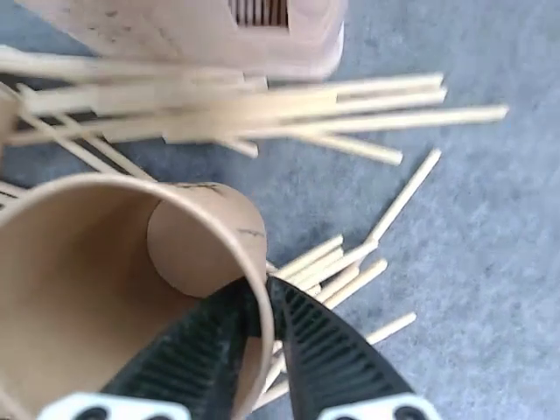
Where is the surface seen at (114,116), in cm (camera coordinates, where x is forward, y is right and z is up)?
(22.5, -10.0, 5.3)

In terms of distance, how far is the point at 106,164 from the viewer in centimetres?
22.7

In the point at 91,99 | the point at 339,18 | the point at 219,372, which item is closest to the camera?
the point at 219,372

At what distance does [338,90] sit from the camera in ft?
0.719

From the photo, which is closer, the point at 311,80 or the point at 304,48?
the point at 304,48

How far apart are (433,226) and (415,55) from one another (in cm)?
9.7

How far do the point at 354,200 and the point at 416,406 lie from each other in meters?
0.157

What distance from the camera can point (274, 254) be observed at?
0.229m

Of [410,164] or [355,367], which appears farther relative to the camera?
[410,164]

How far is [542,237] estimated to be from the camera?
0.732 feet

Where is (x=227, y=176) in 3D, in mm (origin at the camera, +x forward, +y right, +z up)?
(228, -37, 20)

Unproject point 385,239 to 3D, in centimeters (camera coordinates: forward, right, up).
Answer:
(22.6, 5.5, -1.7)

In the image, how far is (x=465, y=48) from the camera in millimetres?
222

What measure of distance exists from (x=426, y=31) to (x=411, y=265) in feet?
0.432

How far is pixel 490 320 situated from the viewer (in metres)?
0.225

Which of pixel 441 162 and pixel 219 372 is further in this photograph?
pixel 441 162

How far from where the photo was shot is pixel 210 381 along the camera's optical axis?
0.086 meters

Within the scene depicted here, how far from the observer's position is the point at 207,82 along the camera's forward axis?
0.717 feet

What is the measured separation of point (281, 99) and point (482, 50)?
116 mm

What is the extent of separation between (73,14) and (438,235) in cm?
20.7

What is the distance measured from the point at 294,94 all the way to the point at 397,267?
114 mm

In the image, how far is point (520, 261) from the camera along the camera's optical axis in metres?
0.224

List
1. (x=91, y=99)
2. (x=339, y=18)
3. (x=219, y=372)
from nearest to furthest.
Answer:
(x=219, y=372) < (x=339, y=18) < (x=91, y=99)
